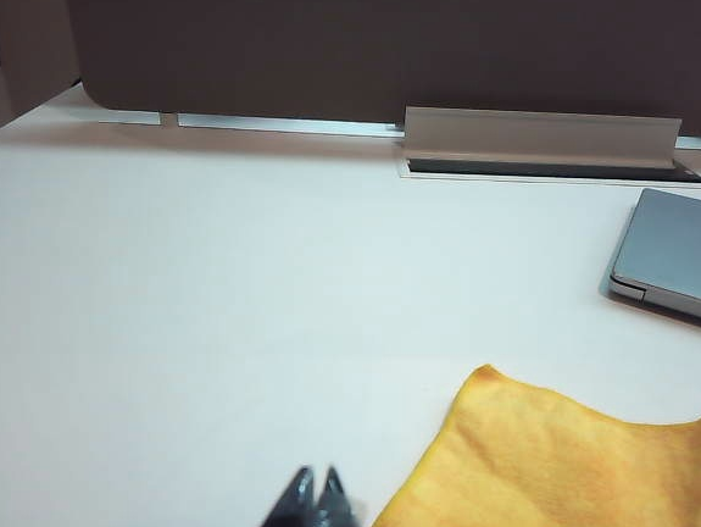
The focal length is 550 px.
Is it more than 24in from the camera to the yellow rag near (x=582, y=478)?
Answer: No
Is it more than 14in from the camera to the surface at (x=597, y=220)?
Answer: Yes
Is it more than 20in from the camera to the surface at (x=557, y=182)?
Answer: Yes
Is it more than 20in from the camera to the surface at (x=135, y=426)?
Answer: No
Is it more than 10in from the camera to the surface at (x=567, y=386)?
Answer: Yes
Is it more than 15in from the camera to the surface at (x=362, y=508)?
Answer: No
